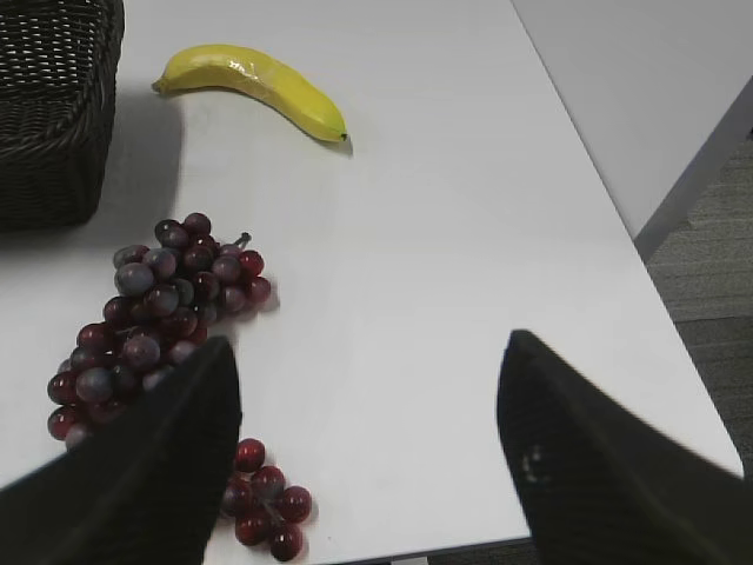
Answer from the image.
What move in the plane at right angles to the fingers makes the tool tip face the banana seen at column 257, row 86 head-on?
Left by 9.5 cm / up by 0.2 cm
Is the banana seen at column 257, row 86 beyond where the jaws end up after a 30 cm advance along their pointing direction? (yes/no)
Yes
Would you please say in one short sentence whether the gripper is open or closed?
The gripper is open.
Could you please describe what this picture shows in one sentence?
A gripper is above a tabletop with a banana, some grapes and part of a woven basket on it.
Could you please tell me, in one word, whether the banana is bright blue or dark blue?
Yellow
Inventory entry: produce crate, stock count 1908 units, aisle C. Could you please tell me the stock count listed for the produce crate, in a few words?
1908 units
